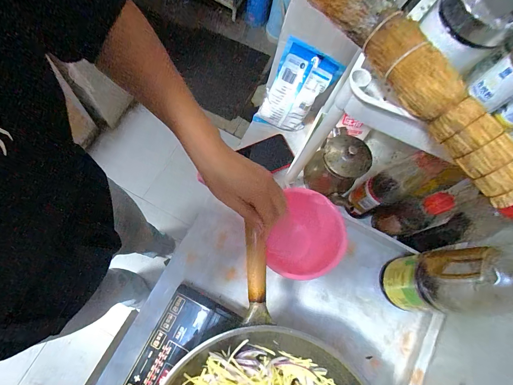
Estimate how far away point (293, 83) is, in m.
0.541
